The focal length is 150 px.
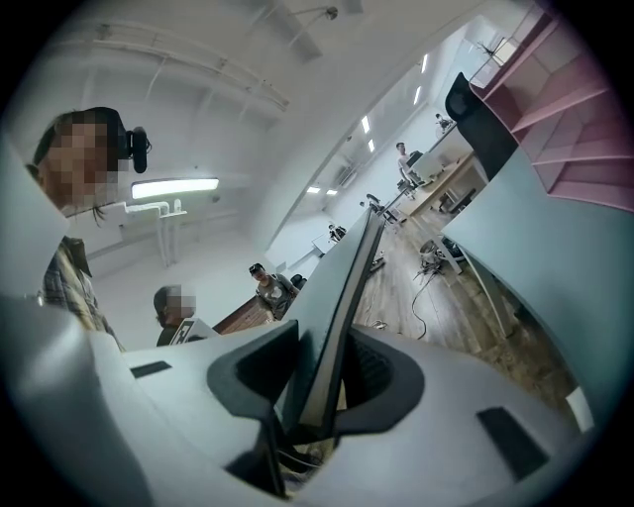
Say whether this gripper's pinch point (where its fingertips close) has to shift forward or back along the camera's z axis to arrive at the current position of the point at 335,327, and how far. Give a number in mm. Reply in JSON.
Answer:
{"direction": "back", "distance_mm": 25}

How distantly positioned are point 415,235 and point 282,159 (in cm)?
297.0

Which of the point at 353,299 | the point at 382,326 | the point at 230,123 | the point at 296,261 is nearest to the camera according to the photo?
the point at 353,299

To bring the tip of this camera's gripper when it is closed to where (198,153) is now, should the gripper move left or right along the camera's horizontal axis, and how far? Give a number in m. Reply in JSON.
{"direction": "left", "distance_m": 1.784}

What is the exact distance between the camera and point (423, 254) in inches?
64.29

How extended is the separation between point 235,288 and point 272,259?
114.4 centimetres

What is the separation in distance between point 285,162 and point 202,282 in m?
2.676

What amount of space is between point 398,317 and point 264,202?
3143mm

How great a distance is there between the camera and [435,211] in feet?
8.254

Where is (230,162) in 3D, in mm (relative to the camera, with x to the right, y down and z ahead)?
(-1561, -1554, 2267)

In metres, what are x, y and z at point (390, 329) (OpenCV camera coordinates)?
(0.732, 0.798, 1.298)

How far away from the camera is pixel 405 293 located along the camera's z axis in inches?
61.72

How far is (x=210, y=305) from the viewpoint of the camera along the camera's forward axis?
2.101 meters

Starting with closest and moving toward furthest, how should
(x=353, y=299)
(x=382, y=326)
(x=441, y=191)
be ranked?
(x=353, y=299) < (x=441, y=191) < (x=382, y=326)

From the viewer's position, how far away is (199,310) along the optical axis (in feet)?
6.337

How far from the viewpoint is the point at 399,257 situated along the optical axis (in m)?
2.475

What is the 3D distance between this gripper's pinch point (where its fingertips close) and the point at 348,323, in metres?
0.035

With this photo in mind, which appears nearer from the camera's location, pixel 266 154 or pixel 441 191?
pixel 441 191

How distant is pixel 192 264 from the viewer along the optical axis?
230.5 centimetres

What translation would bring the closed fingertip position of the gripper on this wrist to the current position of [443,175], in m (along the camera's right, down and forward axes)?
(1.168, -0.727, 0.949)

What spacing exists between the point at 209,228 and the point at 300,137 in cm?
257.4

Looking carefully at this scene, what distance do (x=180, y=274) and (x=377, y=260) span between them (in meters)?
3.846

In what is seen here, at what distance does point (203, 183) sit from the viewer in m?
1.692

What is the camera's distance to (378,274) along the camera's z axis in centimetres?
266.6

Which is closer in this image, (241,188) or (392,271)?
(392,271)

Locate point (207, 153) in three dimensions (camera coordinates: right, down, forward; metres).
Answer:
(-1.719, -1.495, 1.811)

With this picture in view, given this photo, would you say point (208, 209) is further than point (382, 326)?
Yes
